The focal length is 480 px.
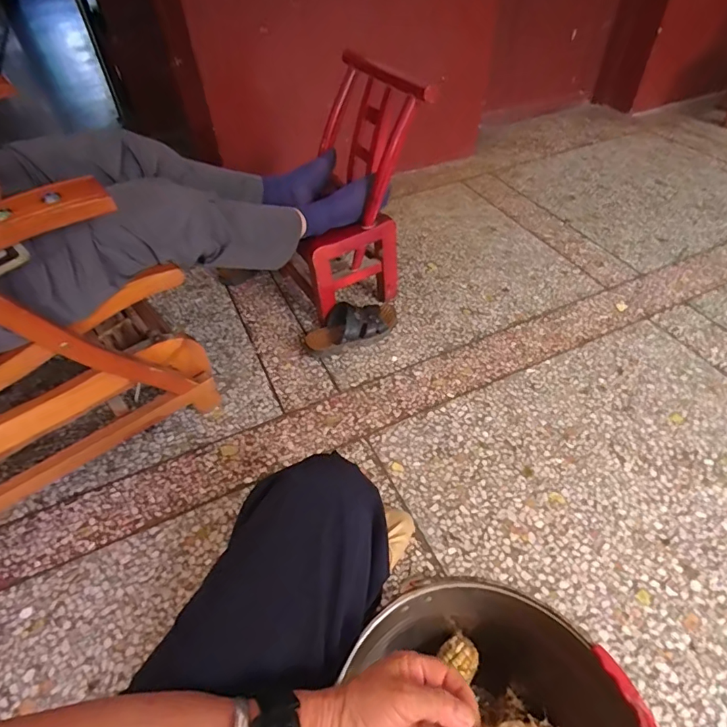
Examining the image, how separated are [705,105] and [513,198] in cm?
129.0

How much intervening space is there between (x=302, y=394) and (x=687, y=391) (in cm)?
91.0

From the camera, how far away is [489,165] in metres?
1.894

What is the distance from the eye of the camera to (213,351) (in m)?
1.266

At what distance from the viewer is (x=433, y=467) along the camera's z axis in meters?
1.019

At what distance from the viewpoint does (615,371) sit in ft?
3.862

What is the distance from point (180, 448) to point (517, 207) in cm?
137.2

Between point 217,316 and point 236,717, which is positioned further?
point 217,316

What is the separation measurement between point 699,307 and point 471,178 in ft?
3.052

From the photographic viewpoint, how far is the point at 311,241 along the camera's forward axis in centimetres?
112.7

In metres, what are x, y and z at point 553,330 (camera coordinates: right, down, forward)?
(0.512, -0.090, 1.287)

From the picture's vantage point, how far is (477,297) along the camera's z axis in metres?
1.384

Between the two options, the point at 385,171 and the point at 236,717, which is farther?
the point at 385,171

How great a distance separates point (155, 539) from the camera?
0.929 metres

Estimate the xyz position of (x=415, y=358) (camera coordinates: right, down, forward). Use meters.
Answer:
(0.133, -0.013, 1.234)

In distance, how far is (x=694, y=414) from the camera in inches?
42.46

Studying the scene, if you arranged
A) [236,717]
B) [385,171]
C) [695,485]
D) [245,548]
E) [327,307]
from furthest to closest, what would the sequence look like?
[327,307], [385,171], [695,485], [245,548], [236,717]

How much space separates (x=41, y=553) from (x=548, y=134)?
7.476ft

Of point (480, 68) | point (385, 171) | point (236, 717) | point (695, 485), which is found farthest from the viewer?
point (480, 68)

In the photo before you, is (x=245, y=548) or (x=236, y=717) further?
(x=245, y=548)

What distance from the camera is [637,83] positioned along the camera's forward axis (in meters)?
2.091

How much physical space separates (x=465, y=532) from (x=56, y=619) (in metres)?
0.747

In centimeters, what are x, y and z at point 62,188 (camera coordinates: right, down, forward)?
(-39.6, -23.1, 63.0)
